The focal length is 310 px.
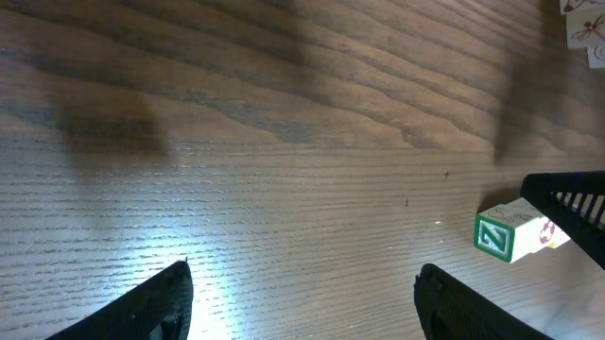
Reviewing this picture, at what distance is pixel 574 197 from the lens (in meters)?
0.188

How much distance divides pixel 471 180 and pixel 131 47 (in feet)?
0.739

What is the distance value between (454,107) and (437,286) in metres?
0.152

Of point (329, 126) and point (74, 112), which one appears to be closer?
point (74, 112)

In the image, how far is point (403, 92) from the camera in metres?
0.178

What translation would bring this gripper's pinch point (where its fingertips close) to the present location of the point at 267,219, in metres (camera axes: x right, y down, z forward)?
(-0.018, -0.009, 0.061)

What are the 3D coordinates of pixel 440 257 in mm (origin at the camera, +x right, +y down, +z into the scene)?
(102, 65, 230)

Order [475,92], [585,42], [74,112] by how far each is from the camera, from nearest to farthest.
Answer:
[74,112] → [475,92] → [585,42]

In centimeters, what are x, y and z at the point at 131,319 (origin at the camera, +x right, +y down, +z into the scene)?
(-3.7, 3.2, 6.4)

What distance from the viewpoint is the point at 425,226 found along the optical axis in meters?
0.214

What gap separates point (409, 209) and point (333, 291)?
0.073 metres

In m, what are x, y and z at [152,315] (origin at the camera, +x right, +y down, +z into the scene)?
(-0.037, 0.035, 0.073)

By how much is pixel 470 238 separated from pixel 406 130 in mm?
119

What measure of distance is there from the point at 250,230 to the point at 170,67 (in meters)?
0.082

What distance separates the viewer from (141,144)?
12.2cm

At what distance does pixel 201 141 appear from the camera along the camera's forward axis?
133 mm

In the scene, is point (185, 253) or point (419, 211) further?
point (419, 211)

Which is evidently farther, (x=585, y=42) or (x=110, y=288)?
(x=585, y=42)

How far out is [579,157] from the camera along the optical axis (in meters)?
0.297

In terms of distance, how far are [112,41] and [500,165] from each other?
0.262 metres

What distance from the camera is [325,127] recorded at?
0.523 ft

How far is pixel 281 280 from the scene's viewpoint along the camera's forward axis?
169 mm

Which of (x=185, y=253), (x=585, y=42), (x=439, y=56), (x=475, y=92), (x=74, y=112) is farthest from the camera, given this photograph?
(x=585, y=42)

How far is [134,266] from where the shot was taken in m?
0.132

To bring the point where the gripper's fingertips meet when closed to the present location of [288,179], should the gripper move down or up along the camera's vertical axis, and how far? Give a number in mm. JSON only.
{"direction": "up", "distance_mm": 29}

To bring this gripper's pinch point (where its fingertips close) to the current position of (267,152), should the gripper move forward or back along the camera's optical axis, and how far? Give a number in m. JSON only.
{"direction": "forward", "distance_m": 0.052}

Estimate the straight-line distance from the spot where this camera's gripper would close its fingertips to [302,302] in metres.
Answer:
0.094
